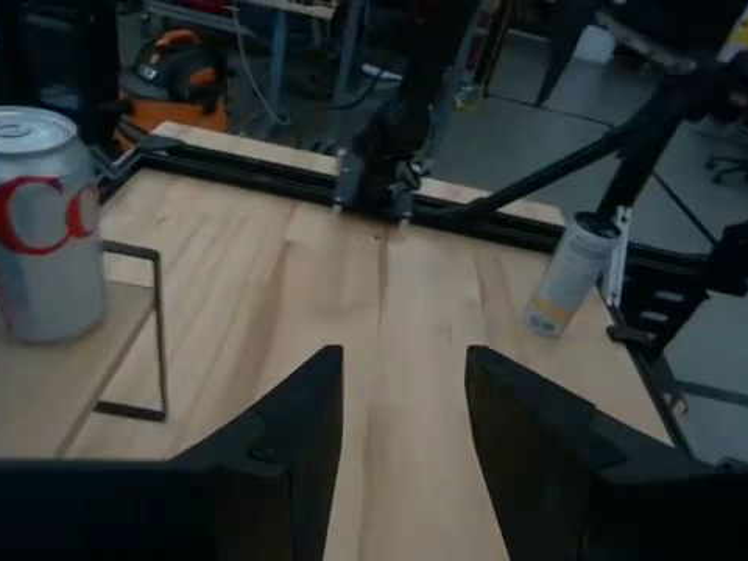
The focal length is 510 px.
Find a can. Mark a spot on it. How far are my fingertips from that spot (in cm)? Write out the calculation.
Where the fingertips would meet: at (414, 373), depth ≈ 11.0 cm
Can: at (588, 242), depth ≈ 56.7 cm
Ahead = object depth − fingertip depth = 56.7 − 11.0 = 45.7 cm
Right of the fingertips ≈ 23.8 cm
Down from the fingertips ≈ -6.8 cm
Straight-line distance = √(ahead² + right² + down²) = √(45.7² + 23.8² + (-6.8)²) = 52.0 cm
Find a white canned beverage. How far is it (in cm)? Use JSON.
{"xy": [13, 161], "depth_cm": 23.2}
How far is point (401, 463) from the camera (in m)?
0.460
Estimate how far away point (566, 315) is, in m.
0.628
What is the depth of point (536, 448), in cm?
7.2
